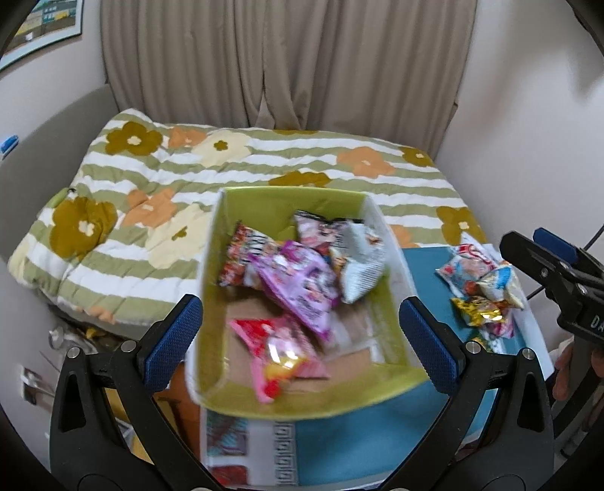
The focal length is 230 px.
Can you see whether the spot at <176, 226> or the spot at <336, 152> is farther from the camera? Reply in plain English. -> In this photo, of the spot at <176, 226> and the spot at <336, 152>, the more distant one is the spot at <336, 152>.
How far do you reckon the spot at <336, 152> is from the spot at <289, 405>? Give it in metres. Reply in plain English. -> The spot at <336, 152> and the spot at <289, 405> sit about 1.083 m from each other.
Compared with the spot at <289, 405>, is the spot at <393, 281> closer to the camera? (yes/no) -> no
